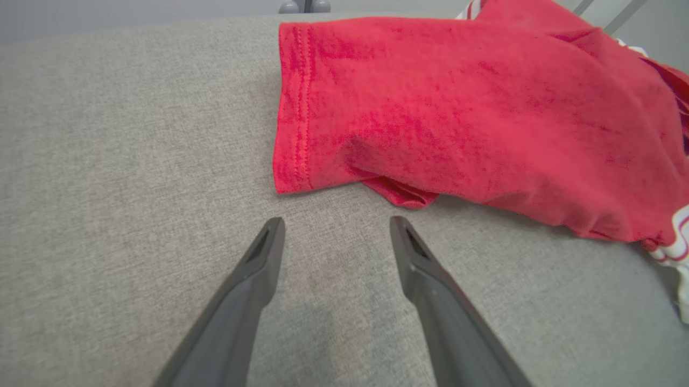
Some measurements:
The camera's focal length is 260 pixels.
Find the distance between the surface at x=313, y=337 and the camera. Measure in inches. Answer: 4.5in.
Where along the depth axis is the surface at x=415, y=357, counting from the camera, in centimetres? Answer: 12.0cm.
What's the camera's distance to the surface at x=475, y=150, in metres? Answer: 0.126m.
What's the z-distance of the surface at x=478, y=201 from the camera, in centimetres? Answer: 14.0cm.
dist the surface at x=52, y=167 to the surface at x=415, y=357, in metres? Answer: 0.197m.
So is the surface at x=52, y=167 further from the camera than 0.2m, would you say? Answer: No.
